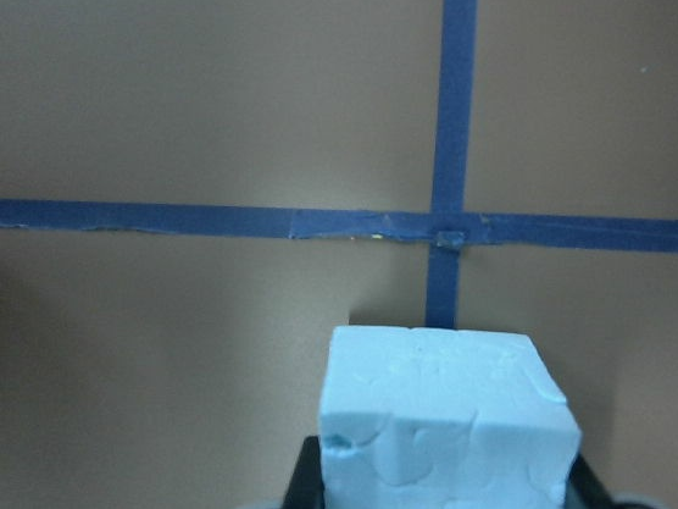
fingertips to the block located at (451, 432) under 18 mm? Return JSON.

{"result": false}

